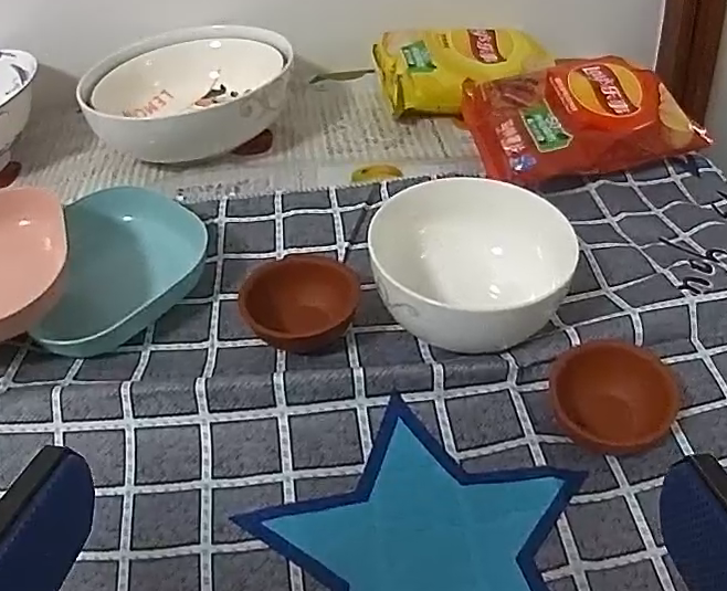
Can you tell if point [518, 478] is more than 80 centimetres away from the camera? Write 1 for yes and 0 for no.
0
